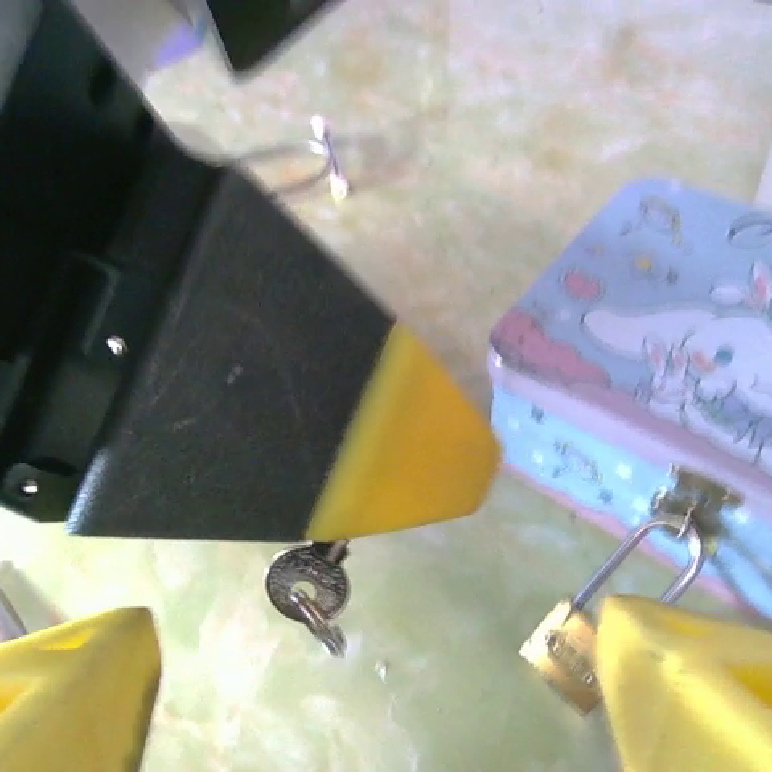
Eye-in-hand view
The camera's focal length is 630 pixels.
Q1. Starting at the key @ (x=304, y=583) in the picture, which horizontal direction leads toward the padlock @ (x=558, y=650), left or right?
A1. right

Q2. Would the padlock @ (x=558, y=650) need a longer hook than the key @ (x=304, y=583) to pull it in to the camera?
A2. yes

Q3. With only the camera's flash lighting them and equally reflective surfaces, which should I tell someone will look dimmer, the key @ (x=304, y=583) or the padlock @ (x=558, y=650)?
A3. the padlock

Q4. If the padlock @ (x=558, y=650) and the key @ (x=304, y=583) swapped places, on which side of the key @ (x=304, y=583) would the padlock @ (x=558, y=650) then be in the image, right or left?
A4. left

